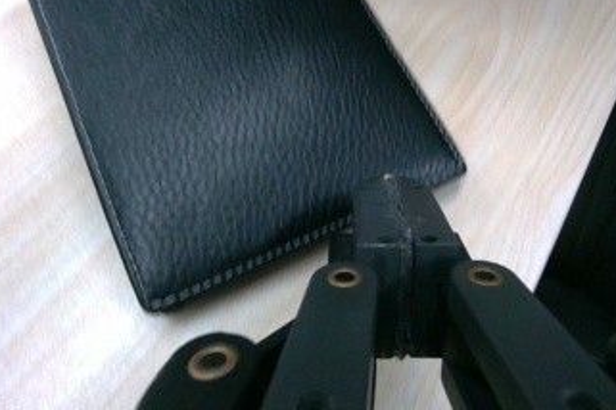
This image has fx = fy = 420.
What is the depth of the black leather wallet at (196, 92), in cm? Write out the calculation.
True size: about 9.5 cm
Opposite edges: (82, 145), (370, 13)
Size in the image = sqrt((370 - 82)^2 + (145 - 13)^2) = 317 px
Distance from the camera = focal length * true size / size in the image = 420 * 9.5 / 317 = 12.6 cm
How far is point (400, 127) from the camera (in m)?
0.128
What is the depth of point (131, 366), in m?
0.103
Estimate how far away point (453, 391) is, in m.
0.070
